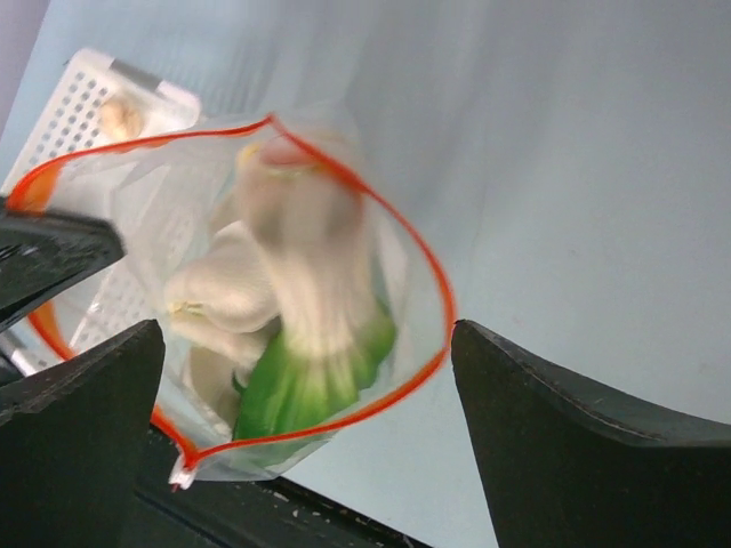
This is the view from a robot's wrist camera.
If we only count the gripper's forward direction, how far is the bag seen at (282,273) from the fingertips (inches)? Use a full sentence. The remaining forward travel before the fingers are even with the bag seen at (282,273) is 1.7 inches.
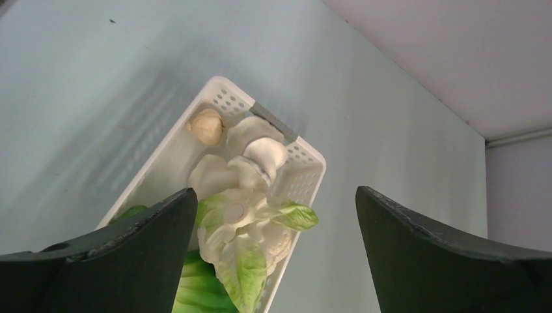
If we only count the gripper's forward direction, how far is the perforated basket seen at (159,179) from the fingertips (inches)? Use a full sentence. The remaining forward travel before the fingers are even with the perforated basket seen at (159,179) is 5.4 inches.
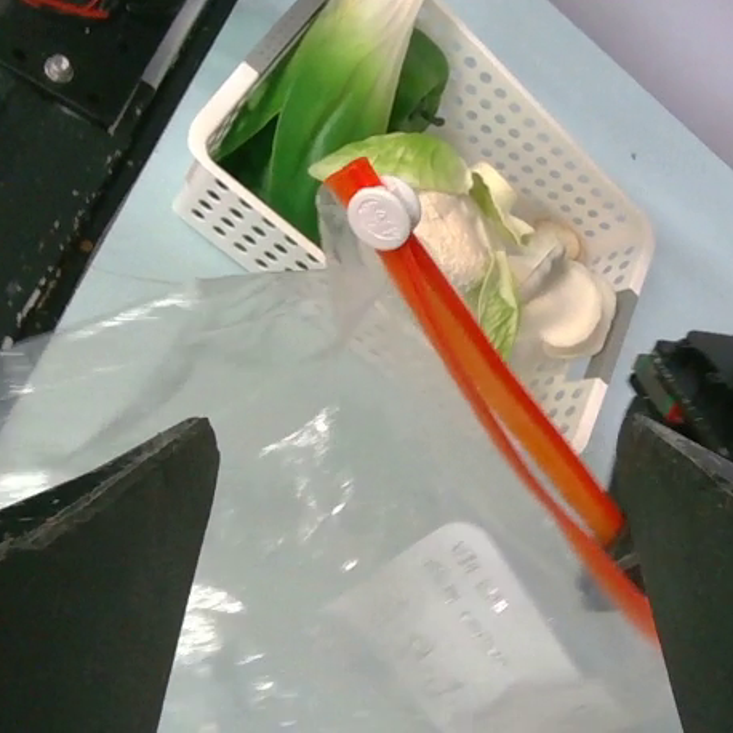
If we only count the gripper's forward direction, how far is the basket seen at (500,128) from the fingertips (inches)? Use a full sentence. The remaining forward travel before the fingers are even with the basket seen at (500,128) is 14.2 inches.
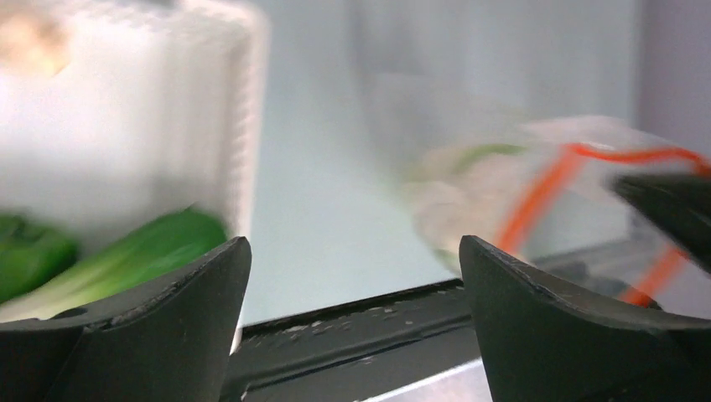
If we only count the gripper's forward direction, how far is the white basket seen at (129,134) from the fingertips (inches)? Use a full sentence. The remaining forward travel before the fingers are even with the white basket seen at (129,134) is 7.1 inches.
